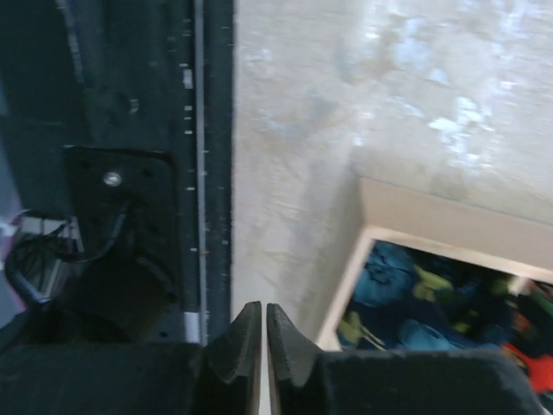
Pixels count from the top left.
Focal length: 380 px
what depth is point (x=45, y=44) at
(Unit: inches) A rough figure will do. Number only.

8

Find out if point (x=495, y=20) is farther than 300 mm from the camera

Nope.

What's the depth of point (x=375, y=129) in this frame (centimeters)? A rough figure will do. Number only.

21

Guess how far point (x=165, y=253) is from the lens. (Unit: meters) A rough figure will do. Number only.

0.26

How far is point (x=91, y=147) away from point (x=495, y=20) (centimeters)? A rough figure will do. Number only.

23

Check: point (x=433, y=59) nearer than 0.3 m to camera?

Yep.

